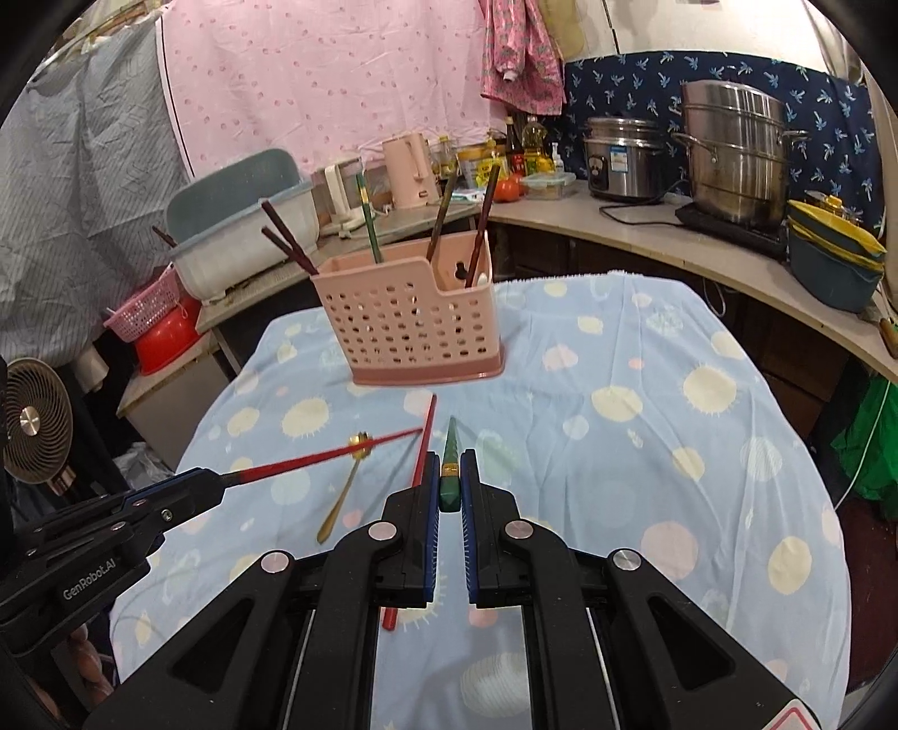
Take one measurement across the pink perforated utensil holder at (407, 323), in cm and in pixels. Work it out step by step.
Actual size ≈ 16.1 cm
Opposite edges: (397, 244), (417, 384)
Size in the image = √((417 − 397)² + (384 − 244)²) = 141 px
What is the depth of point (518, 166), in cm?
108.8
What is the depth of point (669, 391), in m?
0.303
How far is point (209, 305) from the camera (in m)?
0.707
